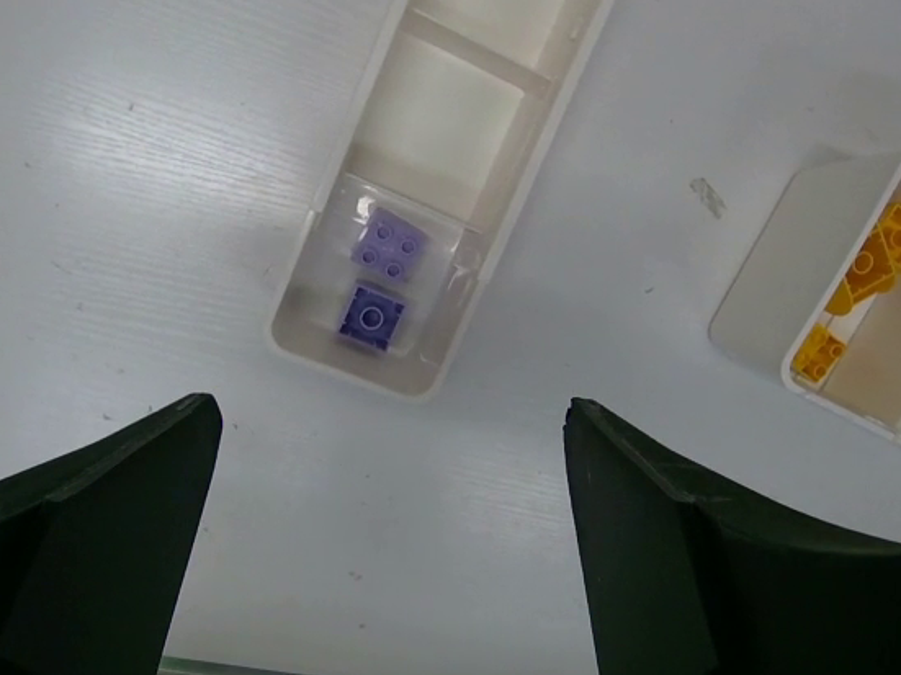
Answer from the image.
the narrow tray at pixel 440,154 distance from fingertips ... 25.2 centimetres.
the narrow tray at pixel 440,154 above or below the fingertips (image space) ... Above.
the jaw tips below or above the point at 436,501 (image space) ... Above.
